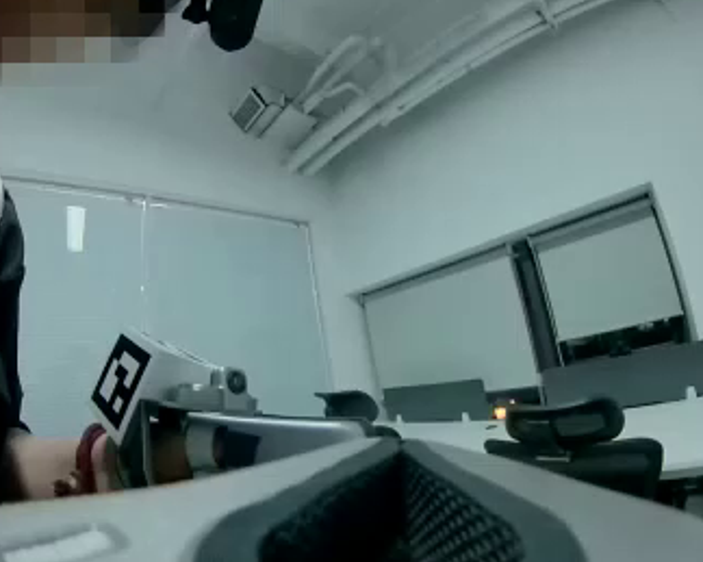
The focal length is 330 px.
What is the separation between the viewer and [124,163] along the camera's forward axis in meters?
1.778

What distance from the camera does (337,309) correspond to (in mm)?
2562

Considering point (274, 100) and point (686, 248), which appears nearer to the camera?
point (686, 248)

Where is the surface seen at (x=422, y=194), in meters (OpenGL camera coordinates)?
(0.476, 0.601, -2.157)

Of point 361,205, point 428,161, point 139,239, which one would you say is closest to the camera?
point 139,239

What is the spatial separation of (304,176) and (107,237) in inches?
60.73

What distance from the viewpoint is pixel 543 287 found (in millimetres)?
1697

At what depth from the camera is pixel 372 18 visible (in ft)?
6.336

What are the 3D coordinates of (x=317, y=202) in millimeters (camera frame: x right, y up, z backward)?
(-288, 649, -2698)

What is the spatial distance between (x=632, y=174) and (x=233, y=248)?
7.777 feet

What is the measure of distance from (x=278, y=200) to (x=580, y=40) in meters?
2.310

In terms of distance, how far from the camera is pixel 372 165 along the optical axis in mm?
2509

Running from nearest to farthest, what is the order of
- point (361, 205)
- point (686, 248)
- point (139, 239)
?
point (686, 248) → point (139, 239) → point (361, 205)

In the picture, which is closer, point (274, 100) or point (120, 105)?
point (120, 105)

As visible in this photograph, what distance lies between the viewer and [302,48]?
2195 mm

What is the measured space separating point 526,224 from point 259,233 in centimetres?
175.3

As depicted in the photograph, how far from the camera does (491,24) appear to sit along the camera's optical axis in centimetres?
136.8

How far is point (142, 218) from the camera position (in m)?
1.798

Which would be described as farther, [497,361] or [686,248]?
[497,361]

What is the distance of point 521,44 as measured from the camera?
1617 millimetres

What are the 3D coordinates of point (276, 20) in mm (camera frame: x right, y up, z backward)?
(-590, 1824, -1952)

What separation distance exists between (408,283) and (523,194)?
1.054 m

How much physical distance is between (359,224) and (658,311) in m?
2.117
